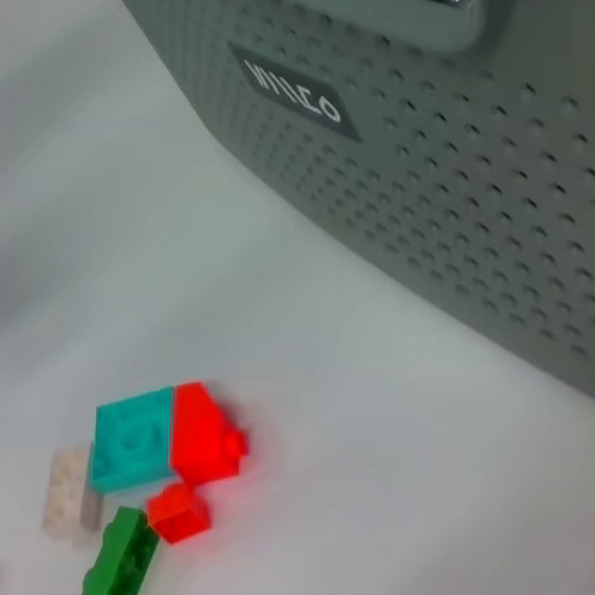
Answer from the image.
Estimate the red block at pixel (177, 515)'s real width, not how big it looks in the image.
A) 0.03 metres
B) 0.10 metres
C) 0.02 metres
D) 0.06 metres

C

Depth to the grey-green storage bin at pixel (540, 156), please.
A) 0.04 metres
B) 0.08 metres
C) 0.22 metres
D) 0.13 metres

C

